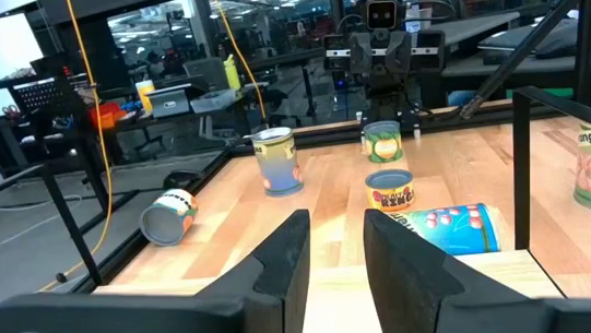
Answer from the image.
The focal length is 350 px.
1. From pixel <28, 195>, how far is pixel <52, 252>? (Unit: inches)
70.9
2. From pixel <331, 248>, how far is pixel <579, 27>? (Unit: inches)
23.9
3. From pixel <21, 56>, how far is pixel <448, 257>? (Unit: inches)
170.3
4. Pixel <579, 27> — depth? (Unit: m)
0.608
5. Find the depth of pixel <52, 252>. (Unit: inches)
99.4
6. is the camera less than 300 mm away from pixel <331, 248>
no
